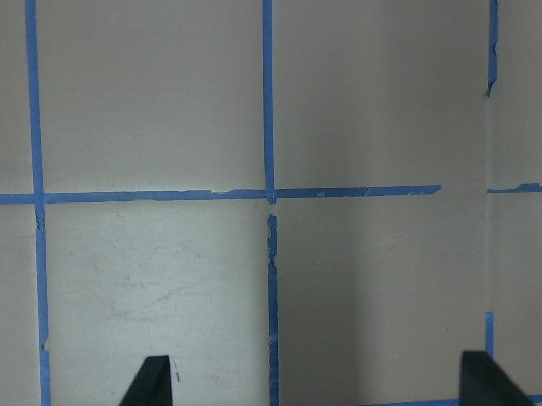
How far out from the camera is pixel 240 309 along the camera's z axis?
0.510m

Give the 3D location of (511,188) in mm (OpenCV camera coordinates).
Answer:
(265, -16, 515)

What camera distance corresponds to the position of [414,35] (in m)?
0.496

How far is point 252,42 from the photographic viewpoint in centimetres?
48.8

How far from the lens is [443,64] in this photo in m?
0.500

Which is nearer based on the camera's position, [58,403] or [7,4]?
[7,4]

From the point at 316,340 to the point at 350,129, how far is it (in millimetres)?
232

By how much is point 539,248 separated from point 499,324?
0.312 ft

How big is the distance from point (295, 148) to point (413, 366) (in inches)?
10.82

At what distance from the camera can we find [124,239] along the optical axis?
0.498m

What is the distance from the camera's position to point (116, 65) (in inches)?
19.01

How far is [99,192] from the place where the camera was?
1.616ft

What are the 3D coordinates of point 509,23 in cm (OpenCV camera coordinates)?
(25.8, -19.4, 50.0)

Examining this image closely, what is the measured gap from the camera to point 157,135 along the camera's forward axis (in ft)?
1.610

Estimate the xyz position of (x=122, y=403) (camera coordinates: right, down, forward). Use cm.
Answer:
(-3.7, 5.0, 11.9)

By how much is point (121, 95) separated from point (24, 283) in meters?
0.221

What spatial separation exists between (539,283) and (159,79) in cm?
47.1

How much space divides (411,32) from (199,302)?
367mm

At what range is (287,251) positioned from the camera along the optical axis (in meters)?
0.507
